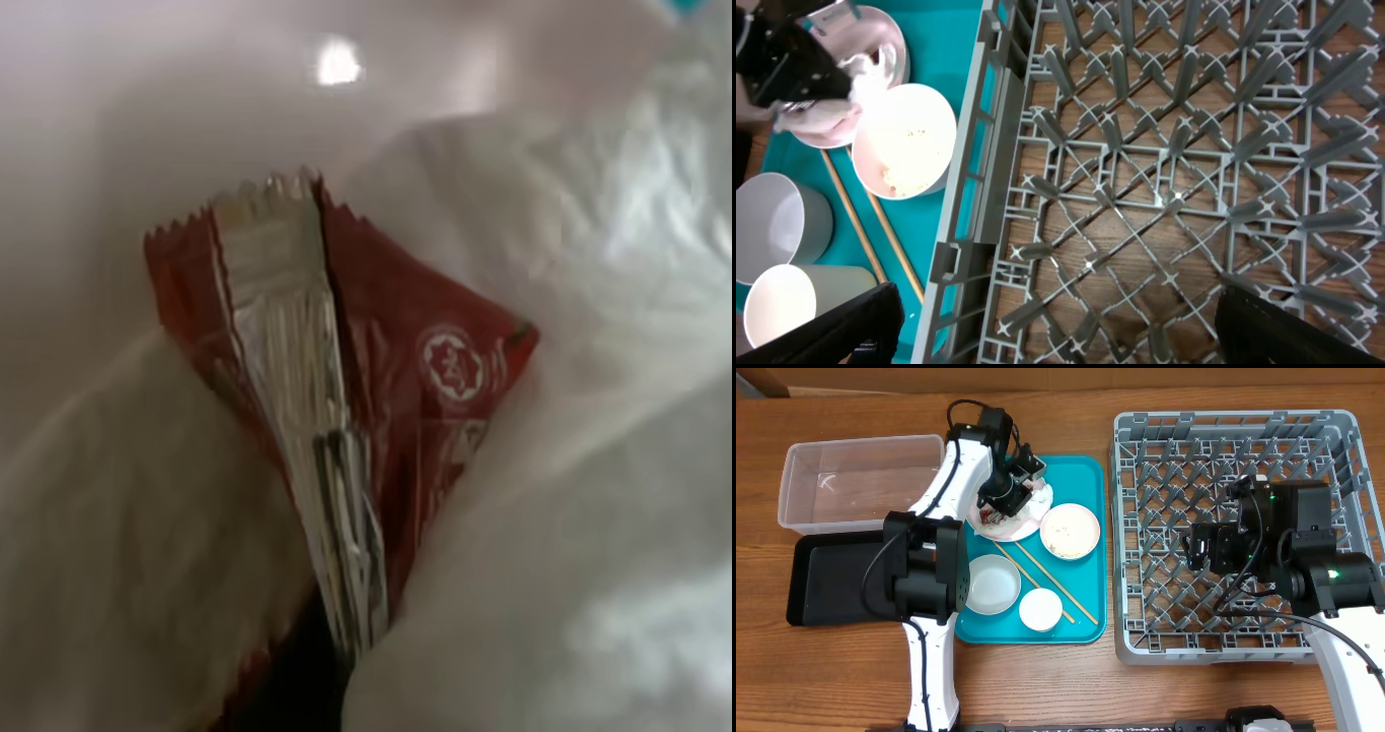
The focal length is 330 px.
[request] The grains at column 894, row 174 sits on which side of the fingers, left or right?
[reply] Left.
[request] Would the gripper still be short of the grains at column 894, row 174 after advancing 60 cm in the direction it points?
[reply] No.
